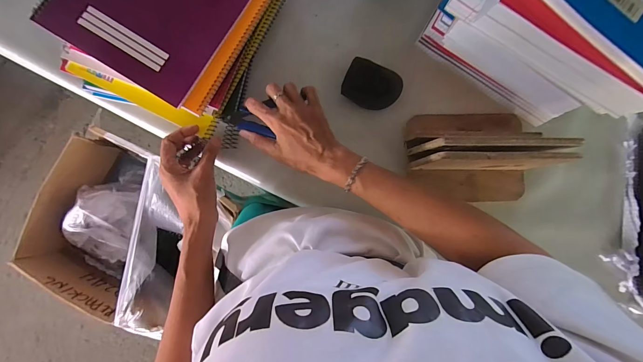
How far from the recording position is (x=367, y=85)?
47.1 centimetres

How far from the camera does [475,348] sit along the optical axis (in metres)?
0.188

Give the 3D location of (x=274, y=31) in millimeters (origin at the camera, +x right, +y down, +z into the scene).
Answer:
(-71, -223, 470)

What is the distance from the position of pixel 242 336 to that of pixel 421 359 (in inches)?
4.33

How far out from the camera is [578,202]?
0.519m

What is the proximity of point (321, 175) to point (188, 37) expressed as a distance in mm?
245

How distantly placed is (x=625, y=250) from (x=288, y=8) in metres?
0.659

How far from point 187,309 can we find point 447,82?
1.580 ft

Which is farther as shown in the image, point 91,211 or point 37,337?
point 37,337

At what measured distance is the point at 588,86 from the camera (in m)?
0.359

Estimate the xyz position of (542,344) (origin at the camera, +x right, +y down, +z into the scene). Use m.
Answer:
(0.141, 0.104, 0.201)

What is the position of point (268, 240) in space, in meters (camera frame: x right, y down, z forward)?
(-0.063, 0.070, 0.370)

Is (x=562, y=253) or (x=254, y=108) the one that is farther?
(x=562, y=253)

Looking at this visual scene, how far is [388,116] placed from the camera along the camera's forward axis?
1.592 ft

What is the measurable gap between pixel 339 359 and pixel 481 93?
1.581 feet

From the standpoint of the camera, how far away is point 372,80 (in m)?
0.469

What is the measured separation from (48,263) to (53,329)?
82.0 centimetres

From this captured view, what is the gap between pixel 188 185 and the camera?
0.385m

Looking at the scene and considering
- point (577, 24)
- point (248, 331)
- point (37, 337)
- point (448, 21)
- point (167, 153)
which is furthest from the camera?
point (37, 337)

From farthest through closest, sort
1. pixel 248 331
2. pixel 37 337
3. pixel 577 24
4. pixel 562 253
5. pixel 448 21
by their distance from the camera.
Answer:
pixel 37 337, pixel 562 253, pixel 448 21, pixel 577 24, pixel 248 331

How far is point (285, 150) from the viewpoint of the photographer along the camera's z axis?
1.340 feet

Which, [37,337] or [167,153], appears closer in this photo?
[167,153]

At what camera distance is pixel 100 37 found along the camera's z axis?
1.263 feet
